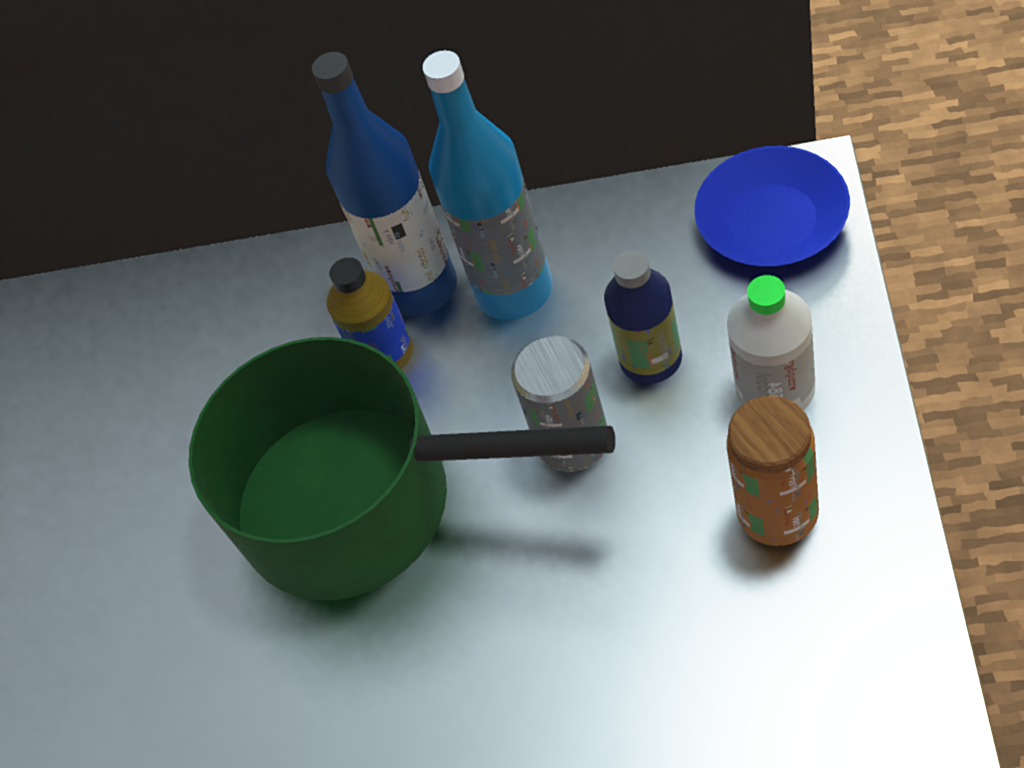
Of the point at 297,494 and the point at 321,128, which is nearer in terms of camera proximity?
the point at 297,494

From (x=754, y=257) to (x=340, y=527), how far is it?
1.540 ft

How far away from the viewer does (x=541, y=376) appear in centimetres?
126.8

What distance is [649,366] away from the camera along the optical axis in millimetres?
1366

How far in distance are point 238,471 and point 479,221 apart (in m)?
0.315

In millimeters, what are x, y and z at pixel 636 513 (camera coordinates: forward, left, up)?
(1321, -106, -111)

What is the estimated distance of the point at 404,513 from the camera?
50.44 inches

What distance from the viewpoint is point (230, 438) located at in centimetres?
137.0

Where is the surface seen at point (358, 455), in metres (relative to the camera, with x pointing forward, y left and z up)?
(1.403, 0.139, -0.065)

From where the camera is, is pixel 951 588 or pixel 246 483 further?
pixel 246 483

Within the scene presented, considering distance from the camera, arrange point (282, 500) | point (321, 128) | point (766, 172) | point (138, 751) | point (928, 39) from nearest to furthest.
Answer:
point (138, 751), point (282, 500), point (766, 172), point (321, 128), point (928, 39)

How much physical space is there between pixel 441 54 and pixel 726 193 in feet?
1.194

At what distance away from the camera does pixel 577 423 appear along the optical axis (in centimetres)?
129.2

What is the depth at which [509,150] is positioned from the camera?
1.313 meters

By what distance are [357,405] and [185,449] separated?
0.171 meters

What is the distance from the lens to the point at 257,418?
4.567 feet

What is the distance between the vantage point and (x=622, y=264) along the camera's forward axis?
4.239 ft

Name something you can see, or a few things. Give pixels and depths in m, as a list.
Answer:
- plate [772,205]: 1.467 m
- jar [773,470]: 1.174 m
